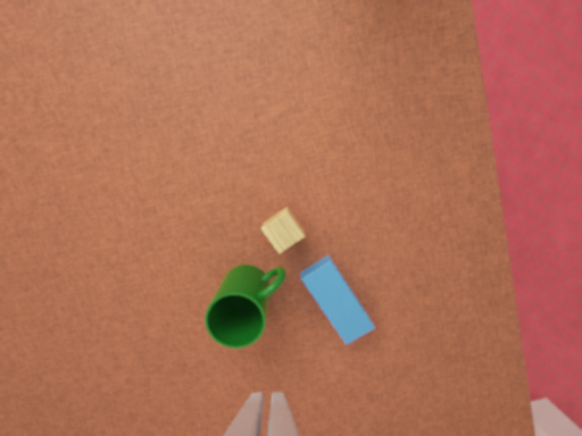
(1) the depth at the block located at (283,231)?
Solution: ~0.385 m
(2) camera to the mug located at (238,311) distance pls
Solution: ~0.430 m
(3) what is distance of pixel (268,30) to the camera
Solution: ~0.380 m
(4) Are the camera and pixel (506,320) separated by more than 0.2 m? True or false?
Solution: true
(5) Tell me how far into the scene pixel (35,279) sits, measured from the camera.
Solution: ~0.435 m
